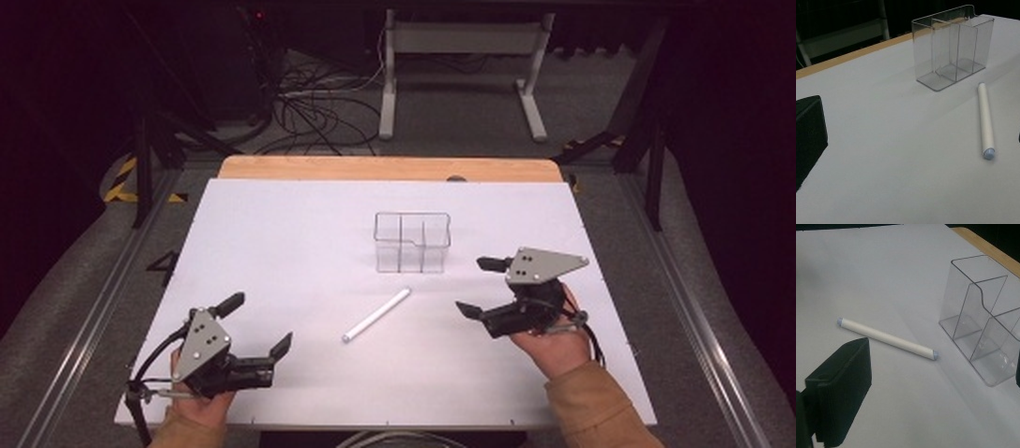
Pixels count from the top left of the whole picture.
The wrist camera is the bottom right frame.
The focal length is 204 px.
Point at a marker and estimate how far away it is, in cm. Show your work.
Location: (886, 338)
Edge pixels: (837, 320), (937, 357)
Span in pixels = √((937 - 837)² + (357 - 320)²) = 107 px
Physical span ≈ 14.7 cm
Distance = focal length × physical span / span in pixels = 204 × 14.7 / 107 = 28.0 cm
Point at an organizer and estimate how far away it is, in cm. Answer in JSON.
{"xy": [995, 318], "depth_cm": 20.6}
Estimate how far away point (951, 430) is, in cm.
21.0
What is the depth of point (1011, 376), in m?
0.260
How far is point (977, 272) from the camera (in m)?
0.270
